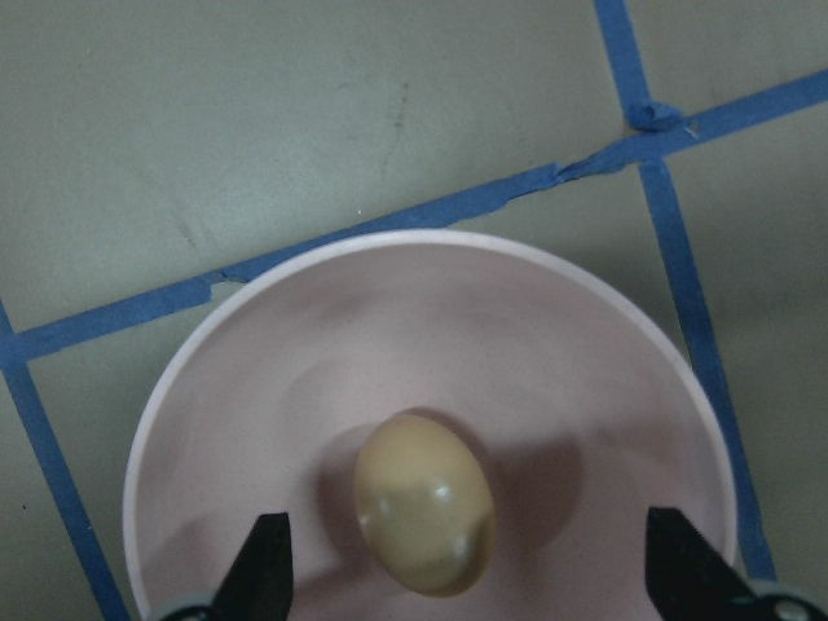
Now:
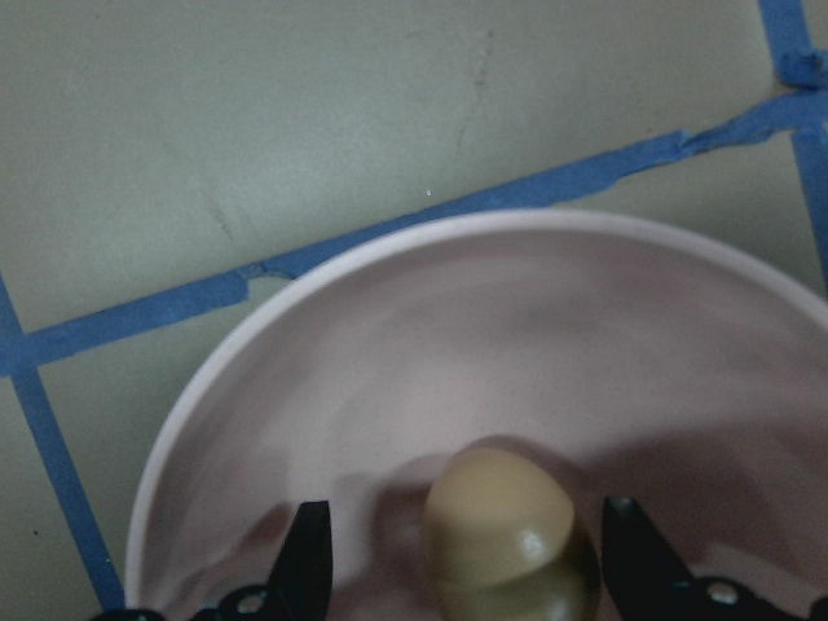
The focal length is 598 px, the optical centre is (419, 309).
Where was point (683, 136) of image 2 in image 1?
[557, 167]
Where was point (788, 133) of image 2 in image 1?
[636, 165]
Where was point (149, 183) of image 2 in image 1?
[125, 204]
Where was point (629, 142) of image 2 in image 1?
[516, 172]
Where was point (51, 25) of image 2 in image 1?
[39, 72]
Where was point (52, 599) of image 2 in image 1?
[39, 565]
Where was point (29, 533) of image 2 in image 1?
[18, 507]
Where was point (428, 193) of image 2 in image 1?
[359, 212]
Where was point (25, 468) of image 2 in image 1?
[15, 451]
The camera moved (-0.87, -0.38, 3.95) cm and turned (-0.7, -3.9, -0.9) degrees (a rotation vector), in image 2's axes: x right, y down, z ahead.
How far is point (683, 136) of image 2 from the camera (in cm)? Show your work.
Match in image 1: (557, 167)
Lens distortion: small
Without the rotation = (557, 167) rotated by (0.7, 3.9, 0.9) degrees = (603, 159)
Disparity in x = 603 - 683 = -80 px
Pixels from centre = 603 - 419 = 184 px
Depth = (focal length · move right - pixels from centre · move ahead) / disparity = (598 · (-0.87) - 184 · 3.95) / (-80) = (-520.26 - 726.8) / (-80) = -1247.06 / (-80) = 15.6 cm
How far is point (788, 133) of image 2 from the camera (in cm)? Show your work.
Match in image 1: (636, 165)
Lens distortion: small
Without the rotation = (636, 165) rotated by (0.7, 3.9, 0.9) degrees = (686, 157)
Disparity in x = 686 - 788 = -102 px
Pixels from centre = 686 - 419 = 267 px
Depth = (focal length · move right - pixels from centre · move ahead) / disparity = (598 · (-0.87) - 267 · 3.95) / (-102) = (-520.26 - 1054.65) / (-102) = -1574.91 / (-102) = 15.4 cm
